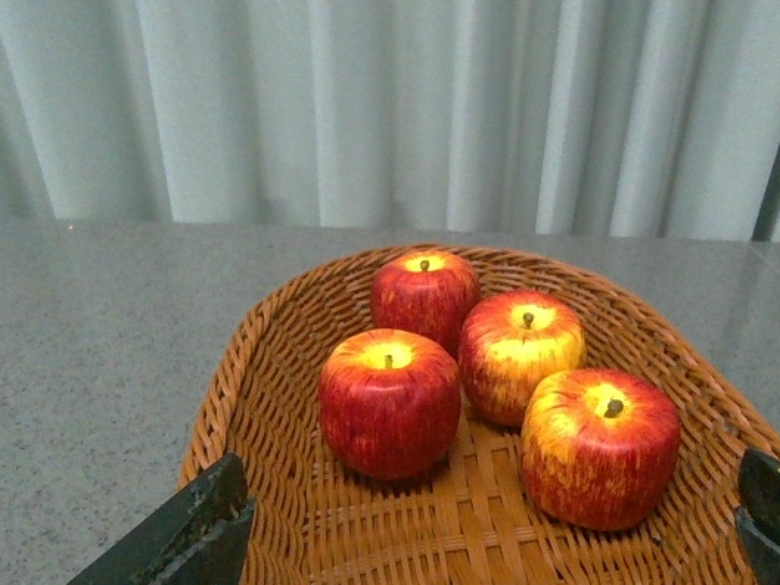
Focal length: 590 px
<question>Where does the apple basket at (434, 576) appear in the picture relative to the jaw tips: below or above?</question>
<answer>below</answer>
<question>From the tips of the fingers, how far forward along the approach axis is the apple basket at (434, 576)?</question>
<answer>0.087 metres</answer>
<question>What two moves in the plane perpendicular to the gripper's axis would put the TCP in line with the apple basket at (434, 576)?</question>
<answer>left by 0.006 metres / down by 0.143 metres</answer>
